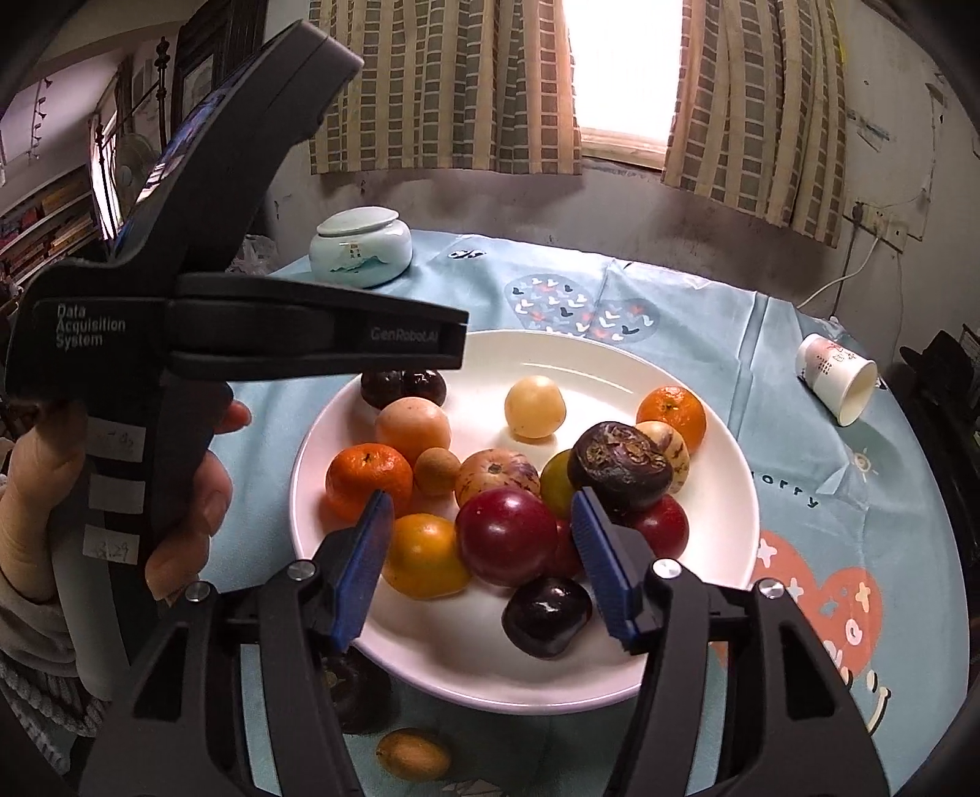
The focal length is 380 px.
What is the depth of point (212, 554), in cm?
16.7
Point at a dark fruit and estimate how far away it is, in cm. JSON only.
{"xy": [353, 690], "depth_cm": 10.6}
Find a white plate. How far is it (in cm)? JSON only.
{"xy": [613, 368], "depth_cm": 26.9}
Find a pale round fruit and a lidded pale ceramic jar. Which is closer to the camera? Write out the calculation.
Pale round fruit: at (533, 406), depth ≈ 22.4 cm
Lidded pale ceramic jar: at (359, 247), depth ≈ 39.8 cm
Comparison: 22.4 < 39.8
Closer to the camera: pale round fruit
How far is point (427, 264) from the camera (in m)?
0.480
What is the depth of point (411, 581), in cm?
14.0
